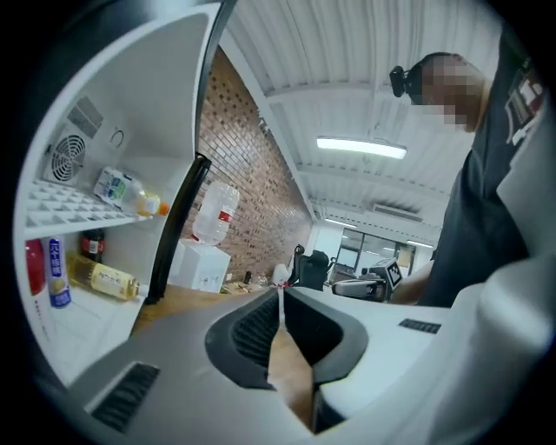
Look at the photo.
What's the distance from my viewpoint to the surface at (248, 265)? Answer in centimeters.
about 202cm
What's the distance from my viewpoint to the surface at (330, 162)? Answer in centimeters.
about 255cm
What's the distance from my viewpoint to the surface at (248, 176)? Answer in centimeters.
about 160cm
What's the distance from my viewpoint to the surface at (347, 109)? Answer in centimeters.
about 133cm
